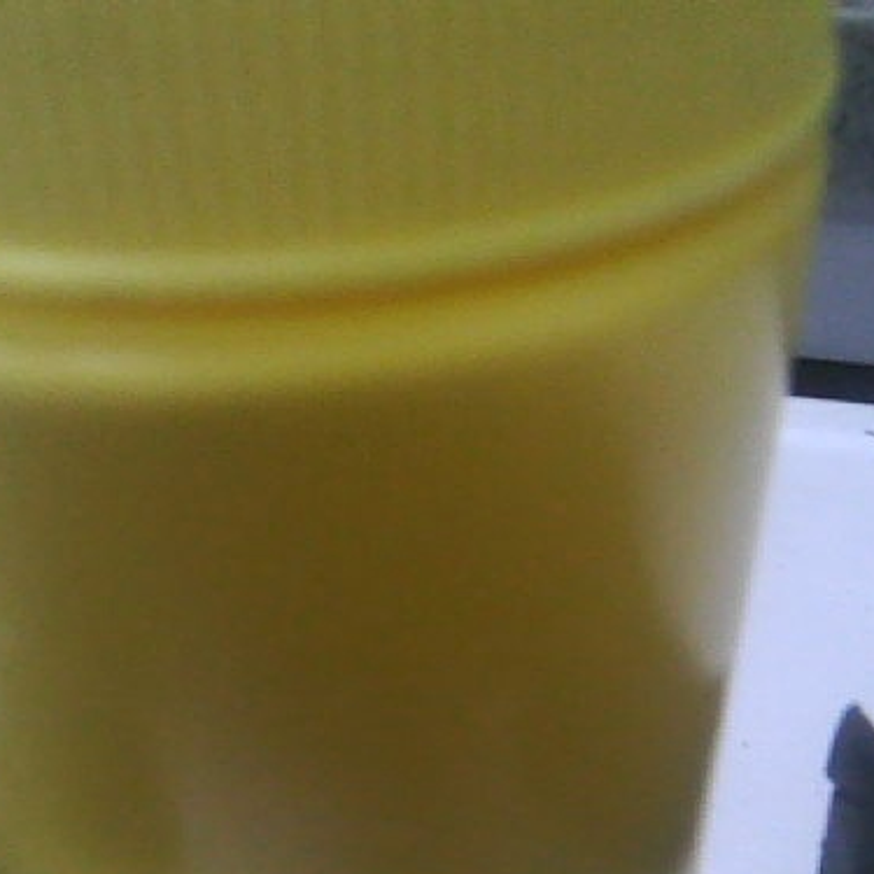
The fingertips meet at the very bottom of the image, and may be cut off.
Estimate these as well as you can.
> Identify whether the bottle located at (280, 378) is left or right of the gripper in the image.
left
